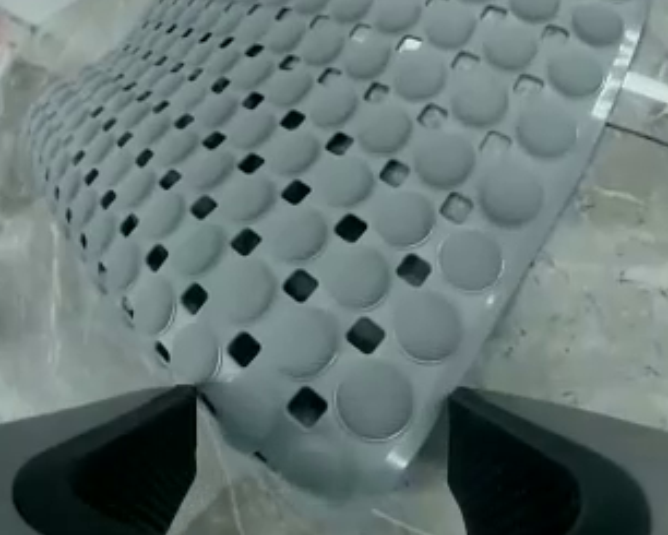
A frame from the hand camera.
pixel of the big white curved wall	no big white curved wall visible
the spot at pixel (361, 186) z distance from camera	4.6 inches
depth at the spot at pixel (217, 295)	3.9 inches
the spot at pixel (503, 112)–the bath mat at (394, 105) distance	1.7 inches
